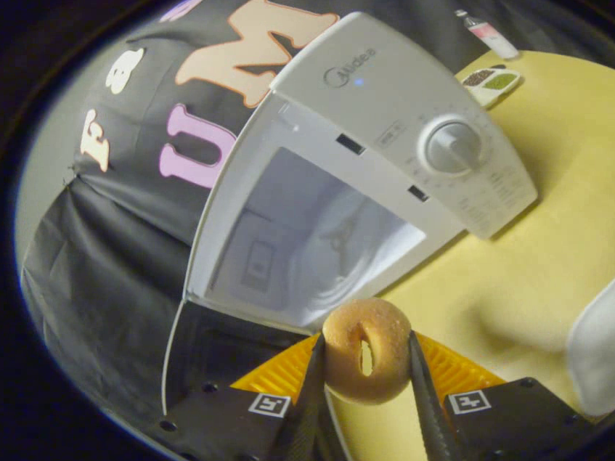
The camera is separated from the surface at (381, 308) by 13.0 centimetres.
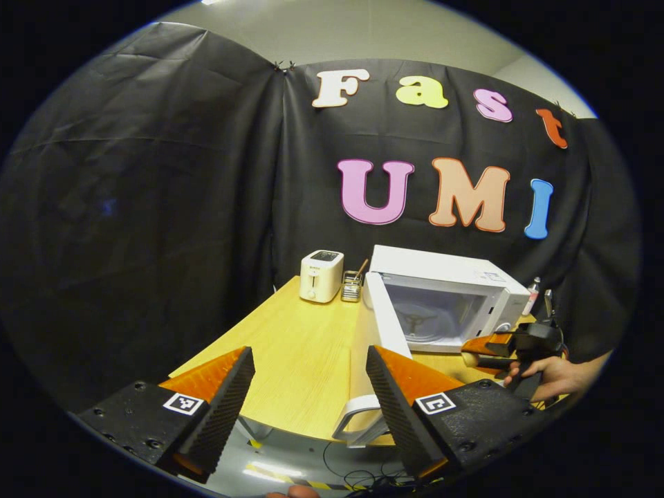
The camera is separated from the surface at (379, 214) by 88.7 centimetres.
